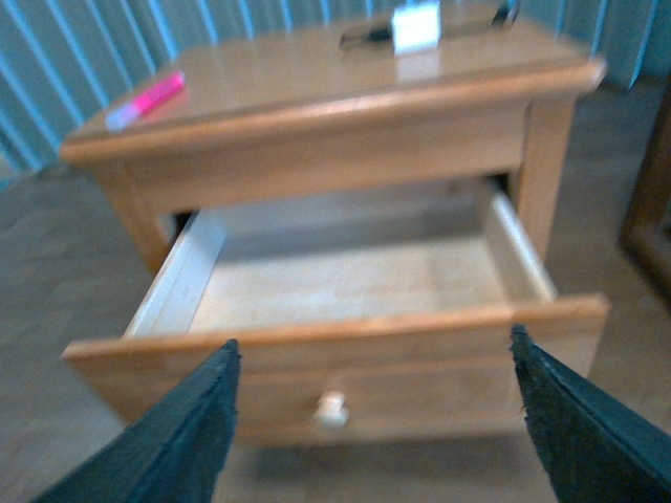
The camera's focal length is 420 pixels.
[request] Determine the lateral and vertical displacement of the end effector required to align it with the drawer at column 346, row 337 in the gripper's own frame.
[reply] The alignment correction needed for the drawer at column 346, row 337 in gripper coordinates is 0.2 centimetres left and 11.0 centimetres down.
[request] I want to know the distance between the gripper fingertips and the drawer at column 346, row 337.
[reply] Straight-line range from the fingertips to the drawer at column 346, row 337: 17.1 centimetres.
